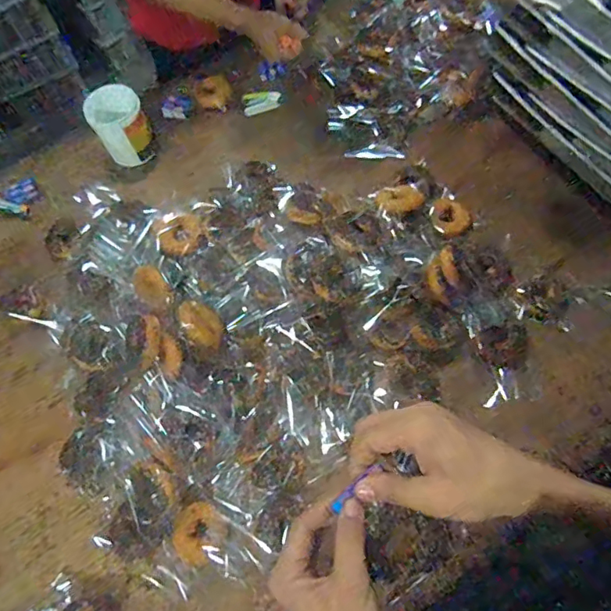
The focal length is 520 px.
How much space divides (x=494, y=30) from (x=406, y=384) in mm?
651

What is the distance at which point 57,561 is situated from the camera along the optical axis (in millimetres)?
796

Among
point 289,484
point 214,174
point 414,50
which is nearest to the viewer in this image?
point 289,484

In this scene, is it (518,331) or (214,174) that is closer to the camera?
(518,331)

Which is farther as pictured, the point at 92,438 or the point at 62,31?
the point at 62,31

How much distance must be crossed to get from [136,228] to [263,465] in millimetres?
497

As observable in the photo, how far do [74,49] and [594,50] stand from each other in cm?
96.8

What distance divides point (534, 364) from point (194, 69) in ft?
2.922

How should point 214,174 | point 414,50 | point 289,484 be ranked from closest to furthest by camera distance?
point 289,484
point 414,50
point 214,174

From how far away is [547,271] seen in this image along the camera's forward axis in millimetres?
884

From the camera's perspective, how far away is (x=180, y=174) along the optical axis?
3.685ft

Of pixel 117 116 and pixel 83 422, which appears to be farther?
pixel 117 116

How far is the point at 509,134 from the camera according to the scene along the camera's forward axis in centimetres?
99.2

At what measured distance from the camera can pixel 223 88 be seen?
1104mm

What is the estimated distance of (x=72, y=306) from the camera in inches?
37.06

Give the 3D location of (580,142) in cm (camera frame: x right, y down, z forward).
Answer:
(47.1, -27.8, 88.0)

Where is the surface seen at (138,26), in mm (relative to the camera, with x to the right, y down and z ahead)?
(-341, -570, 1077)

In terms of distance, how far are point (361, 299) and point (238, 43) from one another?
2.024ft

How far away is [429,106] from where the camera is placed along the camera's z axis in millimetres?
1044

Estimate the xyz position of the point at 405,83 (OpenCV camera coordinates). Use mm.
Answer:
(204, -448, 1048)

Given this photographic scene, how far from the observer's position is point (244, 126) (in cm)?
112.0

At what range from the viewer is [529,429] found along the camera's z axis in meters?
0.820

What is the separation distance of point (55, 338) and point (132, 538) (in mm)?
365
